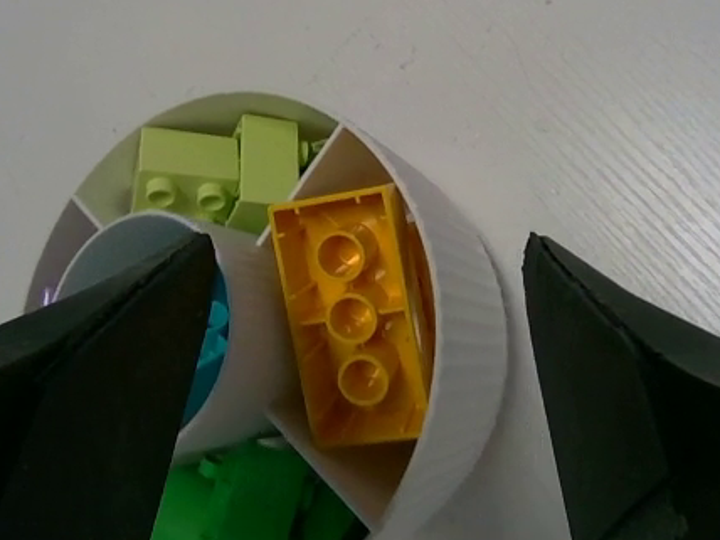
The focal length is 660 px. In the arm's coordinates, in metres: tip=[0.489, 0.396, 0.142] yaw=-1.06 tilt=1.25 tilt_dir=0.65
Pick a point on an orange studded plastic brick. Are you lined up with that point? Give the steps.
Orange studded plastic brick: at (350, 312)
Going straight down, the gripper lands at: (402, 269)
Error right in the picture: about -0.014 m
Error up in the picture: about -0.011 m
Picture right, in the arm's axes = (cos(yaw), sin(yaw)) = (cos(-1.06), sin(-1.06)) = (0.489, -0.872)
Picture up, in the arm's axes = (-sin(yaw), cos(yaw)) = (0.872, 0.489)
Move = error right * picture right + error up * picture up = -0.014 * (0.489, -0.872) + (-0.011) * (0.872, 0.489) = (-0.016, 0.007) m
Goal = tip + move = (0.489, 0.396) + (-0.016, 0.007) = (0.473, 0.403) m
Length of the move = sqrt((-0.016)^2 + 0.007^2) = 0.017 m
Lined up (within 0.02 m)? 0.017 < 0.02, so yes
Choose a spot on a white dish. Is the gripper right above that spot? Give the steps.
White dish: at (473, 307)
Going straight down, the gripper lands at: (402, 269)
Error right in the picture: about 0.010 m
Error up in the picture: about -0.007 m
Picture right, in the arm's axes = (cos(yaw), sin(yaw)) = (cos(-1.06), sin(-1.06)) = (0.489, -0.872)
Picture up, in the arm's axes = (-sin(yaw), cos(yaw)) = (0.872, 0.489)
Move = error right * picture right + error up * picture up = 0.010 * (0.489, -0.872) + (-0.007) * (0.872, 0.489) = (-0.001, -0.012) m
Goal = tip + move = (0.489, 0.396) + (-0.001, -0.012) = (0.488, 0.384) m
Length of the move = sqrt((-0.001)^2 + (-0.012)^2) = 0.012 m
Lined up (within 0.02 m)? 0.012 < 0.02, so yes
